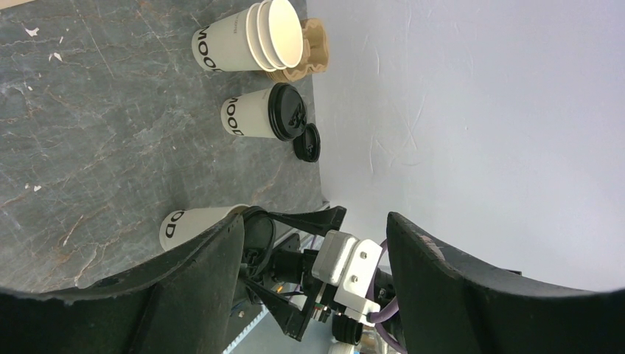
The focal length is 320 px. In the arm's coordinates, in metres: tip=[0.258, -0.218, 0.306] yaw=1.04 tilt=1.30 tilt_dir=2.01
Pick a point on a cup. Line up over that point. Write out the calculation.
Cup: at (263, 113)
Where the gripper would land: (9, 206)
Error right in the image ≈ 0.249 m
Error up in the image ≈ 0.124 m
Image right, in the arm's axes = (cos(yaw), sin(yaw)) = (cos(1.04), sin(1.04)) = (0.506, 0.862)
Image up, in the arm's axes = (-sin(yaw), cos(yaw)) = (-0.862, 0.506)
Move = error right × image right + error up × image up = 0.249 × (0.506, 0.862) + 0.124 × (-0.862, 0.506) = (0.019, 0.277) m
Goal = tip + move = (0.258, -0.218) + (0.019, 0.277) = (0.277, 0.059) m
Length of the move = √(0.019² + 0.277²) = 0.278 m
Lined up before the move (within 0.02 m)? 0.278 ≥ 0.02, so no
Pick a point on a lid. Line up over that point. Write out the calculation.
Lid: at (287, 106)
Where the gripper would land: (9, 206)
Error right in the image ≈ 0.272 m
Error up in the image ≈ 0.137 m
Image right, in the arm's axes = (cos(yaw), sin(yaw)) = (cos(1.04), sin(1.04)) = (0.506, 0.862)
Image up, in the arm's axes = (-sin(yaw), cos(yaw)) = (-0.862, 0.506)
Move = error right × image right + error up × image up = 0.272 × (0.506, 0.862) + 0.137 × (-0.862, 0.506) = (0.020, 0.304) m
Goal = tip + move = (0.258, -0.218) + (0.020, 0.304) = (0.278, 0.086) m
Length of the move = √(0.020² + 0.304²) = 0.305 m
Lined up before the move (within 0.02 m)? 0.305 ≥ 0.02, so no
